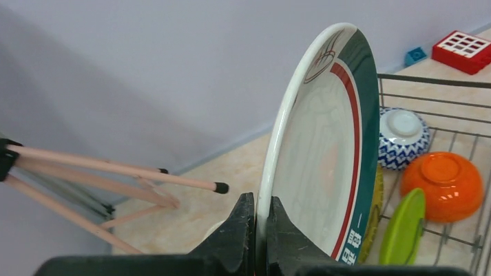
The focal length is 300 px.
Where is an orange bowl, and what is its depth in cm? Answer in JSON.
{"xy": [441, 172], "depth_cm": 40.7}
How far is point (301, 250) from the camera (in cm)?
8.1
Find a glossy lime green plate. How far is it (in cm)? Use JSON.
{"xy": [401, 241], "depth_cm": 33.4}
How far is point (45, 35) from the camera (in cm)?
45.9
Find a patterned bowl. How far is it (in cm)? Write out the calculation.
Location: (405, 134)
Endpoints: (403, 168), (405, 109)
Span in the image = √((405 - 403)² + (168 - 109)²) = 59 px
Physical span ≈ 9.6 cm
Distance from the camera = focal length × physical span / span in the image = 300 × 9.6 / 59 = 48.8 cm
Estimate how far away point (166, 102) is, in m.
0.597
